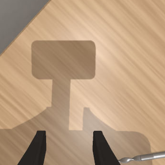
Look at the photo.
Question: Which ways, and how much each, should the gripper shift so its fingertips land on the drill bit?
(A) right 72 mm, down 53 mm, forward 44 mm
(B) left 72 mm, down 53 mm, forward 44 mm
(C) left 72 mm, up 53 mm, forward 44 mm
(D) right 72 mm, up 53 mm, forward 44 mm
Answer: (A) right 72 mm, down 53 mm, forward 44 mm

